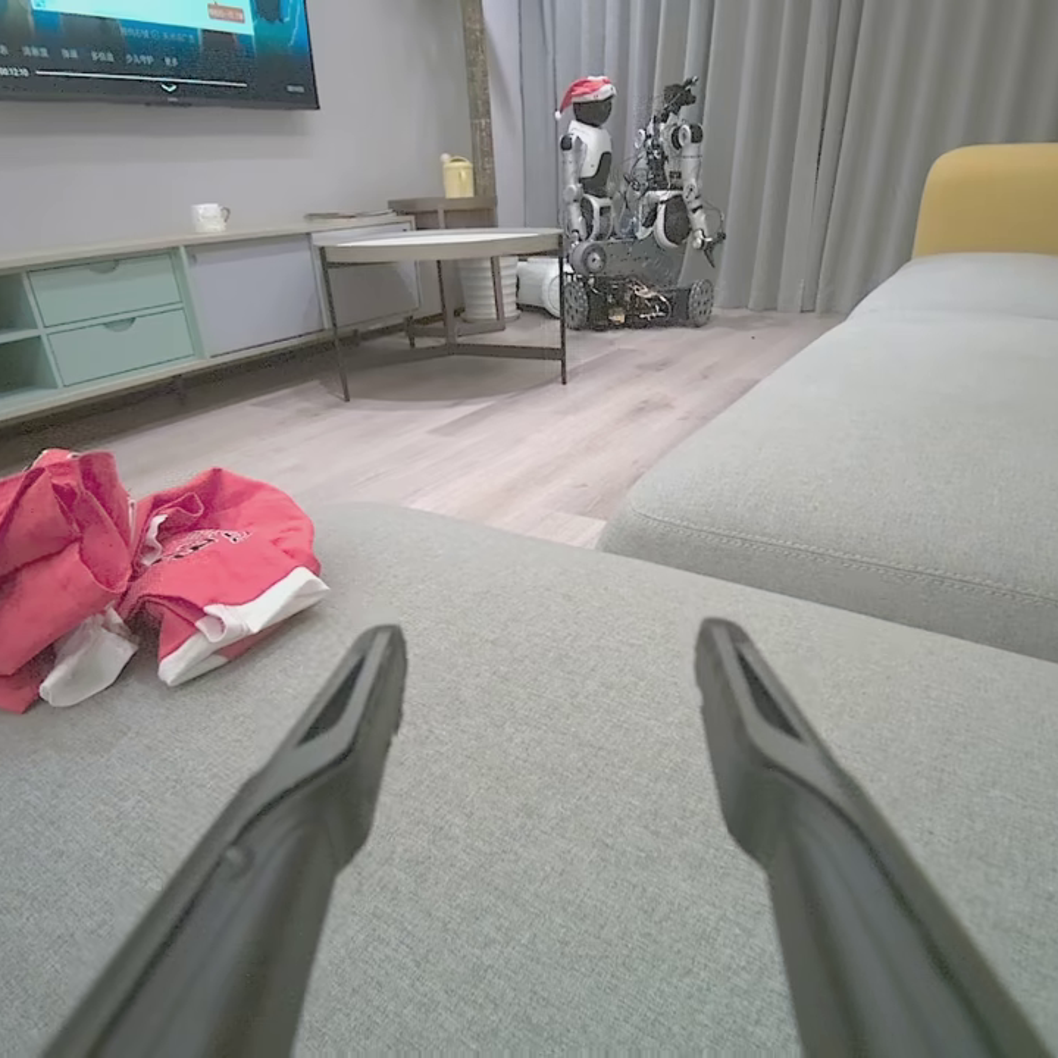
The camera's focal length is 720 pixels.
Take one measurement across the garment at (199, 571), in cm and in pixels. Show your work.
Physical span ≈ 13.4 cm
Endpoints: (127, 617), (300, 510)
Apparent span = √((300 − 127)² + (617 − 510)²) = 203 px
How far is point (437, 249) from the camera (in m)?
2.036
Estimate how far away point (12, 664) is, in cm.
35.7
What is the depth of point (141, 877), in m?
0.276
